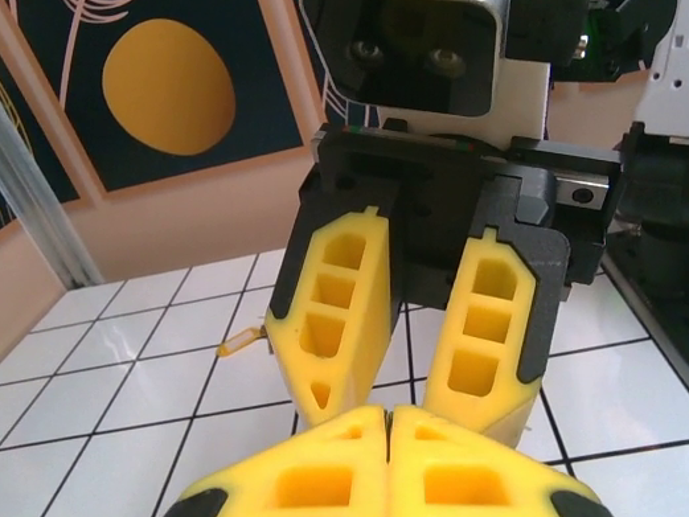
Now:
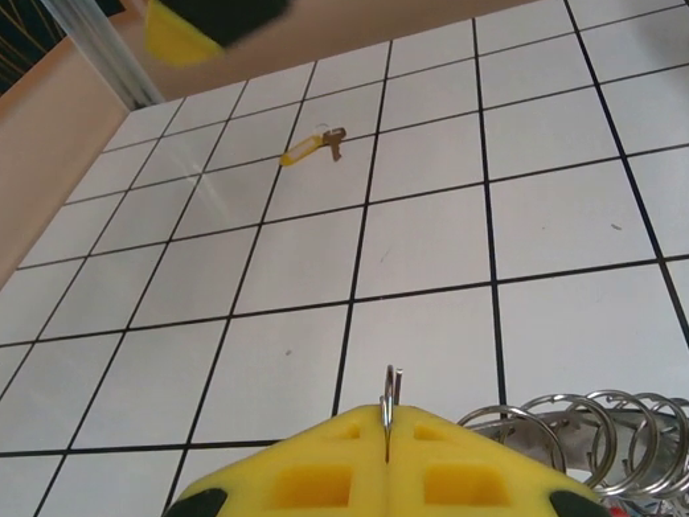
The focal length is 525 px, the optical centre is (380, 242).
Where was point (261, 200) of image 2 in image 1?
[195, 391]
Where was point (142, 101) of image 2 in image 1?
[80, 280]
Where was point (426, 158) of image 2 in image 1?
hidden
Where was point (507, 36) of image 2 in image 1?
hidden
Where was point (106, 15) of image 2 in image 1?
[59, 201]
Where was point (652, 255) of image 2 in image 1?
[559, 456]
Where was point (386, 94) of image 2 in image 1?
hidden
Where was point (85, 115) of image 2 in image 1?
[18, 294]
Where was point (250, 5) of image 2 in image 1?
moved
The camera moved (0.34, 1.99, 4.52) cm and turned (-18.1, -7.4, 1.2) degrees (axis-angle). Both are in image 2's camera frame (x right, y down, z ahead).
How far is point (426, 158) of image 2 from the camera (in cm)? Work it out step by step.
In image 1: hidden, so can't triangulate
Depth by eye ≈ 45.2 cm
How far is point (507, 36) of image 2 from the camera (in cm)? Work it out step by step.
In image 1: hidden, so can't triangulate
Depth by eye ≈ 54.9 cm
